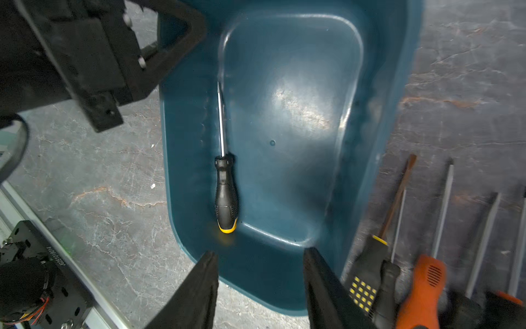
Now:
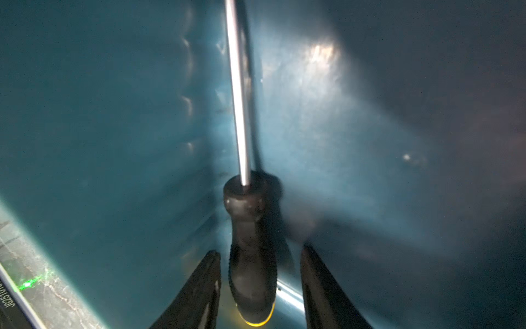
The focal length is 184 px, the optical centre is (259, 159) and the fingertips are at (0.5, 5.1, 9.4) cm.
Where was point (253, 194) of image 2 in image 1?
[225, 159]
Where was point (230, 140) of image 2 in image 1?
[218, 141]
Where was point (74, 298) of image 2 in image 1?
[114, 250]
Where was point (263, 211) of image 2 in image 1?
[229, 165]
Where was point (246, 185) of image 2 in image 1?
[223, 156]
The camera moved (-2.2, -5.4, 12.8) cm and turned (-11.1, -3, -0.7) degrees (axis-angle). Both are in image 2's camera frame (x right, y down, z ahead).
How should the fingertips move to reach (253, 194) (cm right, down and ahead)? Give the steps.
In image 1: (225, 159)
Lens distortion: small
With the camera's turn undone = (225, 159) rotated by (11.1, 3, 0.7) degrees = (235, 123)
Disparity in y = 123 - 194 = -71 px
Pixels from centre = 123 - 159 = -36 px
Depth = (focal length * move down - pixels from centre * move ahead) / disparity = (184 * (-5.4) - (-36) * 12.8) / (-71) = (-993.6 - (-460.8)) / (-71) = -532.8 / (-71) = 7.5 cm
Right of the camera = (x - centre x) * depth / focal length = (253 - 259) * 7.5 / 184 = -0.2 cm
Down from the camera = (y - centre y) * depth / focal length = (194 - 159) * 7.5 / 184 = 1.4 cm
Offset = (right, down, depth) - fingertips = (-0.2, 1.4, 7.5) - (0.5, 5.1, 9.4) = (-0.7, -3.7, -1.9) cm
Between the fingers? no
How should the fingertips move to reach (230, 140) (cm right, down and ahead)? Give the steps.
In image 1: (218, 141)
Lens distortion: small, but non-square pixels can throw off triangulation
Estimated depth ~ 8.8 cm
Right of the camera = (x - centre x) * depth / focal length = (230 - 259) * 8.8 / 184 = -1.4 cm
Down from the camera = (y - centre y) * depth / focal length = (140 - 159) * 8.8 / 184 = -0.9 cm
Offset = (right, down, depth) - fingertips = (-1.4, -0.9, 8.8) - (0.5, 5.1, 9.4) = (-1.9, -6.0, -0.6) cm
Between the fingers? no
